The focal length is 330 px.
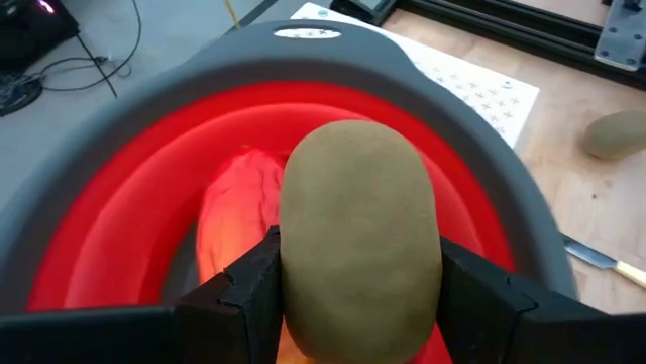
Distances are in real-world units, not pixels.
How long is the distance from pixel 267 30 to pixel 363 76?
0.056 metres

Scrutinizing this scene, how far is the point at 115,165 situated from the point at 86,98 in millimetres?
1955

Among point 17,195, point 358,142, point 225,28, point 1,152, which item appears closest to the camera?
point 358,142

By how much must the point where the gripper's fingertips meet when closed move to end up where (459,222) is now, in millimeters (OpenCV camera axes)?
(49, -3, 34)

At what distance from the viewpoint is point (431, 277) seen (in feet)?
0.273

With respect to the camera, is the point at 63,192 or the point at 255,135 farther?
the point at 255,135

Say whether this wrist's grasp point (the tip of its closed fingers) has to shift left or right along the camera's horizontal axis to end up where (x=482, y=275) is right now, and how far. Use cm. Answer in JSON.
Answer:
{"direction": "right", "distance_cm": 2.5}

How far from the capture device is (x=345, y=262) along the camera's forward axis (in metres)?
0.080

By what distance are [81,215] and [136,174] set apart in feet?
0.095

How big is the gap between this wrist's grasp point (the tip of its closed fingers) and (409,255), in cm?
3.0

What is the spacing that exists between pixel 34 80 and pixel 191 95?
224.5 cm

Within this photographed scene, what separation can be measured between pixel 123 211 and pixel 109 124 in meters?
0.041

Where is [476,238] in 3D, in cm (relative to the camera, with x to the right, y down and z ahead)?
(6.4, 2.2, 13.7)

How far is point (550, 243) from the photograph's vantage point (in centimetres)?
10.8

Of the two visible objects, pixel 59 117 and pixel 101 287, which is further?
pixel 59 117

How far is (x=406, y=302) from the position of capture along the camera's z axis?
8.1cm

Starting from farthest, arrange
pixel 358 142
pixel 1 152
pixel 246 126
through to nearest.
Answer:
pixel 1 152 > pixel 246 126 > pixel 358 142

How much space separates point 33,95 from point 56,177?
2158mm

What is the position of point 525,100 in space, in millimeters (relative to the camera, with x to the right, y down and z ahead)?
(151, -64, 245)

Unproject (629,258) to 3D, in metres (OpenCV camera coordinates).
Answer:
(0.300, 0.072, 0.319)

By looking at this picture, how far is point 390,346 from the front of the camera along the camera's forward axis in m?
0.081

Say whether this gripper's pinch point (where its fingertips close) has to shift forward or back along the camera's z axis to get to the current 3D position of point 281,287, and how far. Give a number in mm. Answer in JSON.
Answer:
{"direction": "back", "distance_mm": 25}

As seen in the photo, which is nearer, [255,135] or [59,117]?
[255,135]

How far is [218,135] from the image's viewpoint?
0.566 ft

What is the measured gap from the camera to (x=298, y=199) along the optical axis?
0.084 m

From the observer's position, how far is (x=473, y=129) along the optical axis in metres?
0.133

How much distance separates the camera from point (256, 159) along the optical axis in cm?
15.7
